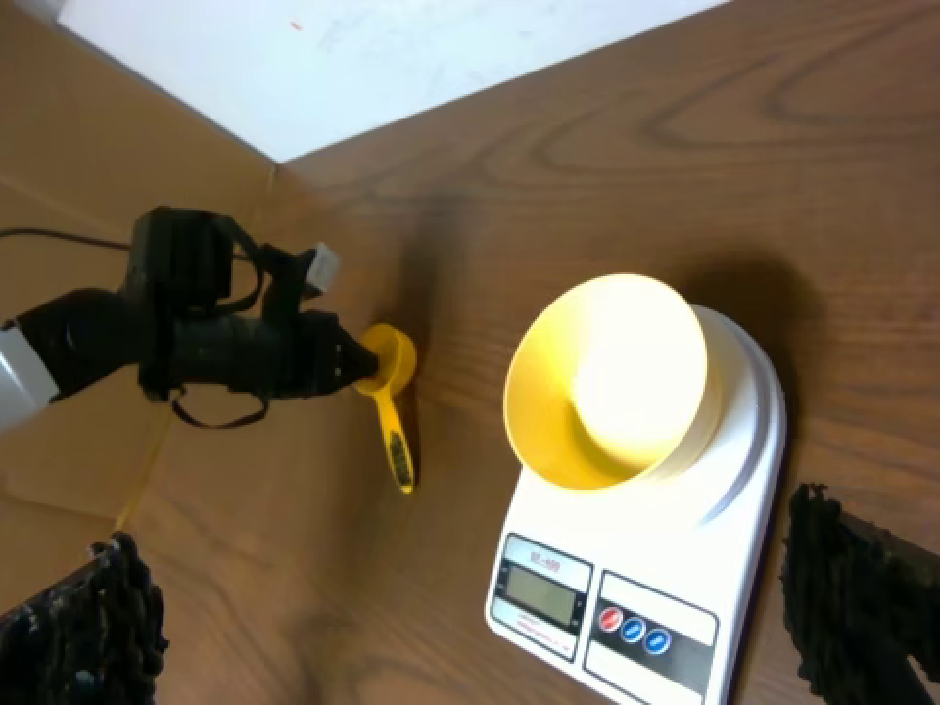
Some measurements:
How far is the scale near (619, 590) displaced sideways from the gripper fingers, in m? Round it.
0.09 to the right
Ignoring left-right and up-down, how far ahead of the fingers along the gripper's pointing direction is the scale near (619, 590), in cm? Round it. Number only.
19
